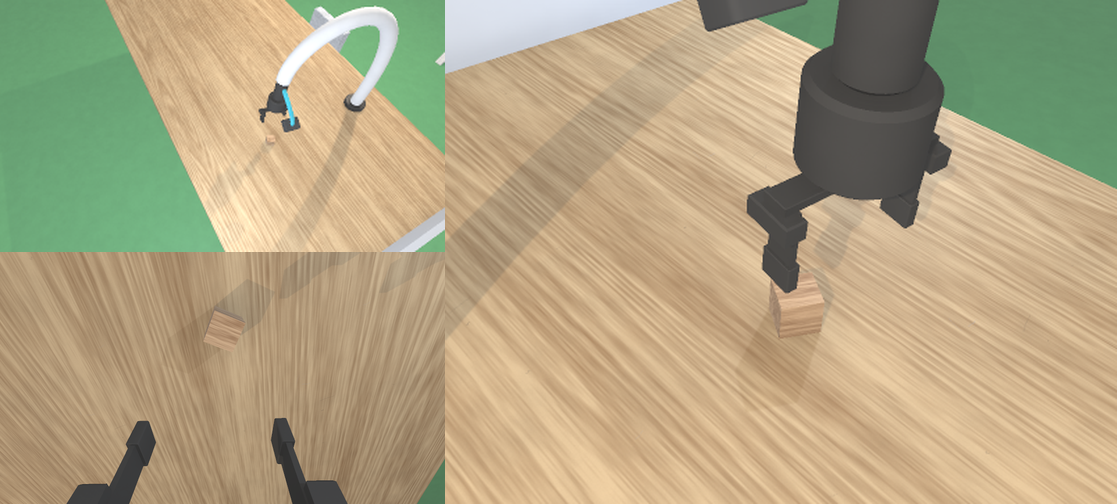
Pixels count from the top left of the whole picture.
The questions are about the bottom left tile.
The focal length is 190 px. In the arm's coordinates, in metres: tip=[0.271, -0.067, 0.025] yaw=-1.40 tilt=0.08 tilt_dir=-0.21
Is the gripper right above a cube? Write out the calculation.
Cube: at (224, 329)
Where the gripper would land: (214, 364)
Error right in the image ≈ 0.014 m
Error up in the image ≈ 0.049 m
Image right, in the arm's axes = (cos(yaw), sin(yaw)) = (cos(-1.40), sin(-1.40)) = (0.170, -0.985)
Image up, in the arm's axes = (-sin(yaw), cos(yaw)) = (0.985, 0.170)
Move = error right · image right + error up · image up = 0.014 · (0.170, -0.985) + 0.049 · (0.985, 0.170) = (0.051, -0.005) m
Goal = tip + move = (0.271, -0.067) + (0.051, -0.005) = (0.322, -0.072) m
Distance to move = √(0.051² + (-0.005)²) = 0.051 m
Lined up (within 0.02 m)? 0.051 ≥ 0.02, so no
